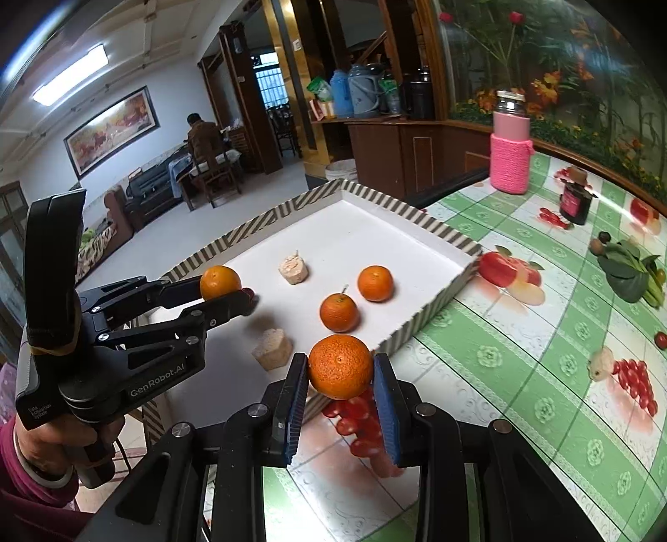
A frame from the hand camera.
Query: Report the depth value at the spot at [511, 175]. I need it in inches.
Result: Around 12.9 in.
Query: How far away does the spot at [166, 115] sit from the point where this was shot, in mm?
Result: 2989 mm.
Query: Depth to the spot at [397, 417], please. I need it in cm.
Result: Depth: 7.5 cm.
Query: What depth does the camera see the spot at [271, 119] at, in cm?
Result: Approximately 341.9 cm.
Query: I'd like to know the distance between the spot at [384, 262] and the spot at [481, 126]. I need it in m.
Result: 1.214 m or so.
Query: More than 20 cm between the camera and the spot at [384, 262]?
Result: yes
